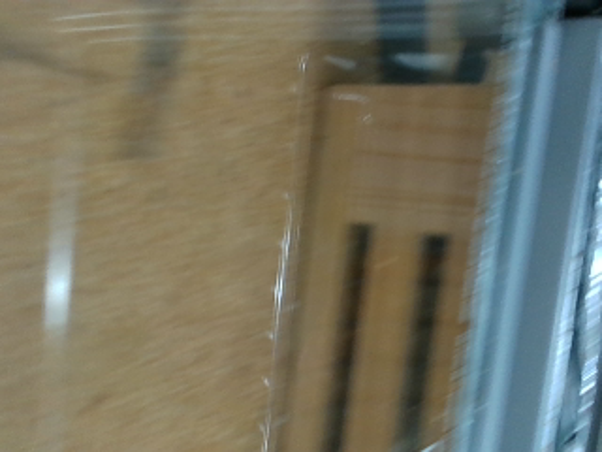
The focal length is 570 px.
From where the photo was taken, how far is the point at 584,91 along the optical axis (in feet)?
0.516

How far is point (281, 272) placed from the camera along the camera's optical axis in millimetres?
186

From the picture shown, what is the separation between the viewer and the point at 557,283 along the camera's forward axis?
0.162 meters

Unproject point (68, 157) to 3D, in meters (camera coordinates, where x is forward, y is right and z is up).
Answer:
(0.115, -0.048, 0.013)

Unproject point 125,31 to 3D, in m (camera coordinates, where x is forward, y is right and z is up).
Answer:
(0.122, -0.039, 0.040)

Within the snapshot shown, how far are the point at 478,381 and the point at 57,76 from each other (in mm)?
125

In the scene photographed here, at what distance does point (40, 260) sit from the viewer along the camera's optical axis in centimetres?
11.3

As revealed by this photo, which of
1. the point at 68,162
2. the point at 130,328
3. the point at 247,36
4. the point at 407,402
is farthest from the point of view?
the point at 407,402

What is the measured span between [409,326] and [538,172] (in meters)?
0.060

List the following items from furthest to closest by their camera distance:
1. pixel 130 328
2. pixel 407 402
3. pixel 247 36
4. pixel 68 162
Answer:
pixel 407 402, pixel 247 36, pixel 130 328, pixel 68 162

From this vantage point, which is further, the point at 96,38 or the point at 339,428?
the point at 339,428

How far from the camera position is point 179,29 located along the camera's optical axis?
13.5cm

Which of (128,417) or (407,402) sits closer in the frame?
(128,417)

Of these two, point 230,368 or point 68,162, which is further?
point 230,368

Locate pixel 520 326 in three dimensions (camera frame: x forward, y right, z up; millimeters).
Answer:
(163, 59, -29)

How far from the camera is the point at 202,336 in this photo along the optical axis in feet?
0.517

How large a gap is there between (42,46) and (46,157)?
20 millimetres

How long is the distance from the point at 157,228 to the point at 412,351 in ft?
0.293

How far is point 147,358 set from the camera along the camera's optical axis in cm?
14.1

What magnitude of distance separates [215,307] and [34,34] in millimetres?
83

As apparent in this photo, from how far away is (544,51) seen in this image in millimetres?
153

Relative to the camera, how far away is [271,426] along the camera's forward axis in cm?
19.5

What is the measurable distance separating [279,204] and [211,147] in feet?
0.119
